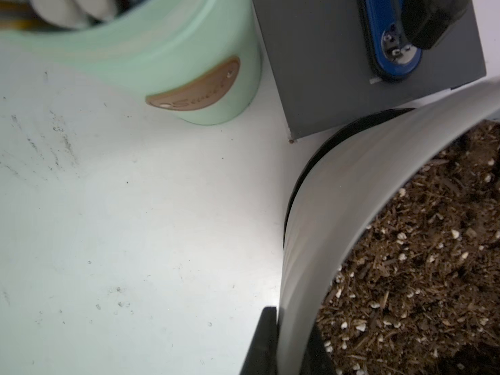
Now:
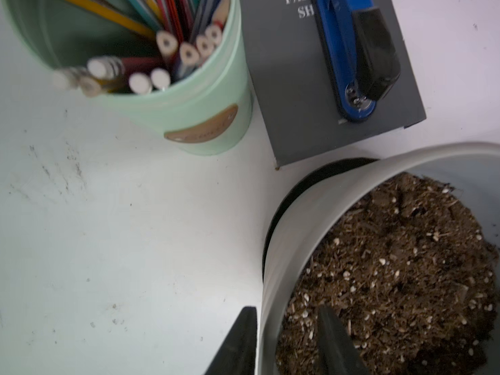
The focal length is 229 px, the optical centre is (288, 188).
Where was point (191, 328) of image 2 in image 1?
[199, 313]
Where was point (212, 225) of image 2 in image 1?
[218, 206]
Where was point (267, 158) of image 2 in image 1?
[279, 129]
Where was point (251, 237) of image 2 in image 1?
[262, 219]
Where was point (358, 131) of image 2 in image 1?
[396, 93]
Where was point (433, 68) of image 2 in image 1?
[496, 7]
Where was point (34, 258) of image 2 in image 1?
[32, 238]
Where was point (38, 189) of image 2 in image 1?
[27, 164]
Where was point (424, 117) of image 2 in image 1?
[483, 74]
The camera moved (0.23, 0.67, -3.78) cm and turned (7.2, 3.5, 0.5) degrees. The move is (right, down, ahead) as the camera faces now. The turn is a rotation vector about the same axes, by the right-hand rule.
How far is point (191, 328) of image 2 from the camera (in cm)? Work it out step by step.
Same point in image 1: (199, 313)
Lens distortion: small, but non-square pixels can throw off triangulation
Estimated depth ~ 25.1 cm
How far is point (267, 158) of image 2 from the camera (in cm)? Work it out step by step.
Same point in image 1: (279, 129)
Lens distortion: small
Without the rotation = (279, 129) rotated by (-7.2, -3.5, -0.5) degrees = (265, 159)
Disparity in x = 265 - 267 = -2 px, too small to triangulate
Estimated depth ~ 26.3 cm
